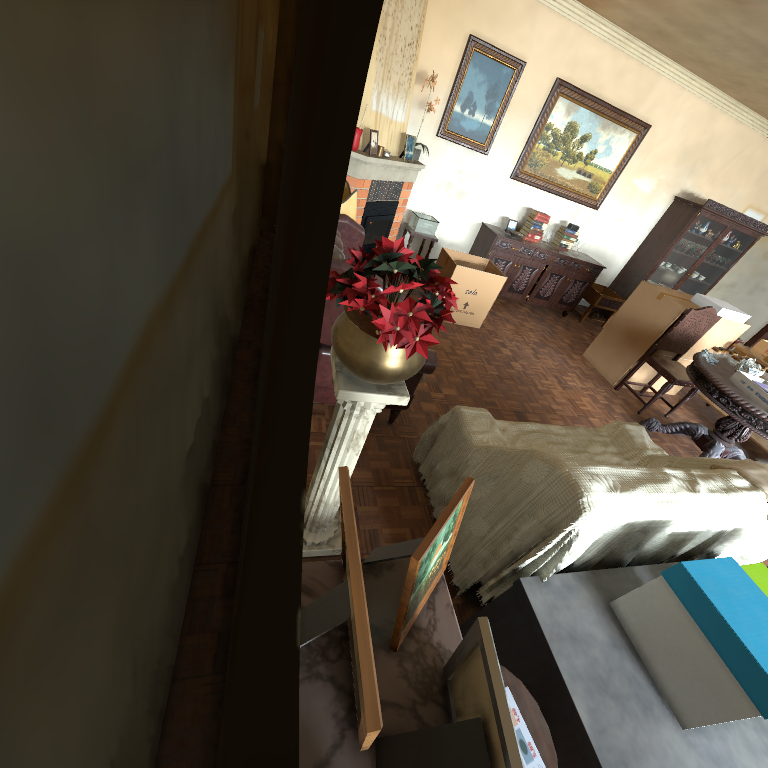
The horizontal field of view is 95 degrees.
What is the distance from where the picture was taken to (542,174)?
4045 mm

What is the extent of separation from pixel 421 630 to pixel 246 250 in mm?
2284

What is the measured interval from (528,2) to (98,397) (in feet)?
15.02

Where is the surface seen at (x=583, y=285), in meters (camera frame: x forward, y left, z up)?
(4.669, -2.644, 1.306)

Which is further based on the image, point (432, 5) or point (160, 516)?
point (432, 5)

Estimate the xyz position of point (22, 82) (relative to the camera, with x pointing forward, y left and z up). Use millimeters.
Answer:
(220, 225, 188)

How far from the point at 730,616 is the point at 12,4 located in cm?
152.4

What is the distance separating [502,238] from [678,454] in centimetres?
275.5

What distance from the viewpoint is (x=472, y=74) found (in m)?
3.32

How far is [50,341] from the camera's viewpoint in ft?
0.92

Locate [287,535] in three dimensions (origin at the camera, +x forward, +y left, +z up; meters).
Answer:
(0.024, 0.007, -0.010)

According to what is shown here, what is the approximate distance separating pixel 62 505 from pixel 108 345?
6.51 inches

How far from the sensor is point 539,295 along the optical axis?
4.64 metres

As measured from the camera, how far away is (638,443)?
2046mm

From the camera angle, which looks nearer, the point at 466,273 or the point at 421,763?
the point at 421,763

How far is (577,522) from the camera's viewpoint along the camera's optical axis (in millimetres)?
1054

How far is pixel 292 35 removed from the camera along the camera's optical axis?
10.027ft

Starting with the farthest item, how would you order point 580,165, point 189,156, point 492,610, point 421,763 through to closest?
point 580,165 → point 492,610 → point 189,156 → point 421,763

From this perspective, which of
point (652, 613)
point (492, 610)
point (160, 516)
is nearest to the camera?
point (160, 516)

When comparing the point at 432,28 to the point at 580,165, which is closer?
the point at 432,28

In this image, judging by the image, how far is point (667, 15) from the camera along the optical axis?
2727 mm

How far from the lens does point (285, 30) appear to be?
302.8 centimetres

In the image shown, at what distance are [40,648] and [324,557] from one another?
132.7 cm
